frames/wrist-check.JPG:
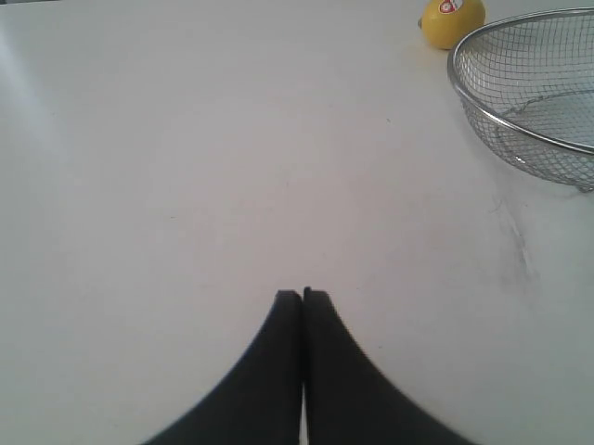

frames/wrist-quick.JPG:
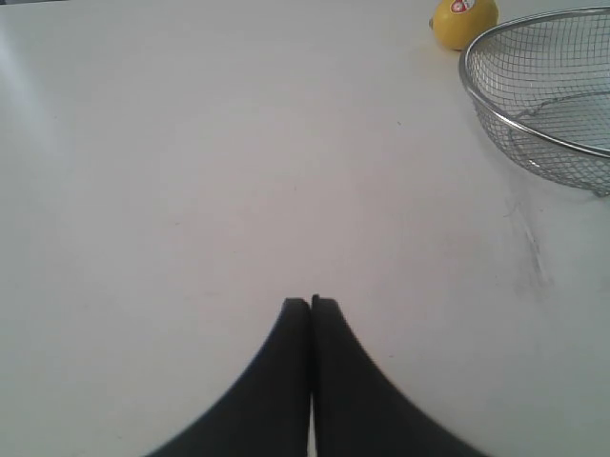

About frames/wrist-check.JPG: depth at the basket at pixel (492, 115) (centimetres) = 30
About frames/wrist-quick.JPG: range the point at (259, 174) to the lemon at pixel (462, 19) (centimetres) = 26
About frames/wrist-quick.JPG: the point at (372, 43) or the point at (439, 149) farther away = point at (372, 43)
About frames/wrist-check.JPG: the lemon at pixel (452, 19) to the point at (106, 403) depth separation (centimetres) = 23
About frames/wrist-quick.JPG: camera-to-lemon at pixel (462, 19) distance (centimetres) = 45
